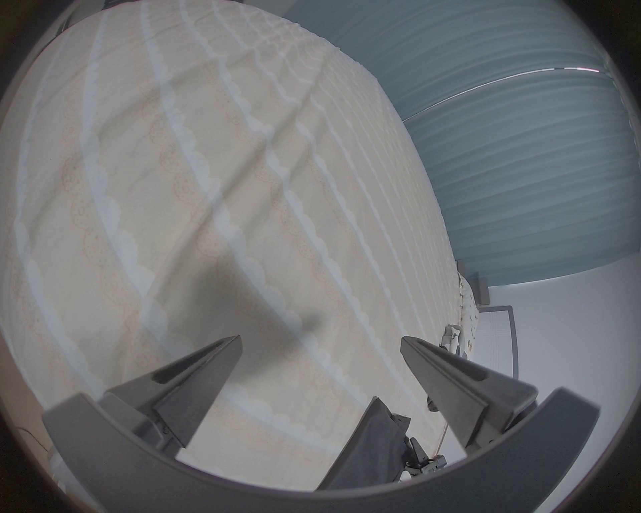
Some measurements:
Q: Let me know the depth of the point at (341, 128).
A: roughly 26.4 cm
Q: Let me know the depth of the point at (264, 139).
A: roughly 15.1 cm
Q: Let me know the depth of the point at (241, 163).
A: roughly 13.2 cm
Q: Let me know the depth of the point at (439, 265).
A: roughly 64.1 cm
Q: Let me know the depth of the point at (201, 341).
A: roughly 9.6 cm
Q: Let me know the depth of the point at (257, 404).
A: roughly 11.1 cm
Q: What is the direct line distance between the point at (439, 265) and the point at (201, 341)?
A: roughly 80.1 cm
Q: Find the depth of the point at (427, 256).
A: roughly 50.0 cm
